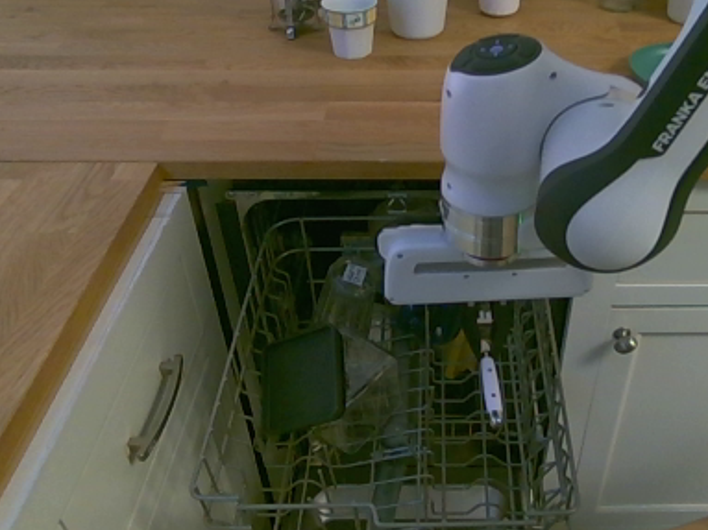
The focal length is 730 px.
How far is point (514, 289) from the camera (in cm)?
69.8
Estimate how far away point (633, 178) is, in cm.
48.3
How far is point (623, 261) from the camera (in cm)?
51.3
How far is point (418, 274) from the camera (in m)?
0.684
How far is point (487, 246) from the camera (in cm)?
63.1
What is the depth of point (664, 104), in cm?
45.9
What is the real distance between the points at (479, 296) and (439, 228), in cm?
8.4
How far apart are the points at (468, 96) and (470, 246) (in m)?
0.141
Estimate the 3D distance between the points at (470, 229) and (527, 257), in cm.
8.1
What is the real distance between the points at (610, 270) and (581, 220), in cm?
4.9
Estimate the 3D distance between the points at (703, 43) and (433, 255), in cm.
31.0
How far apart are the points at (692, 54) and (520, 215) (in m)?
0.212
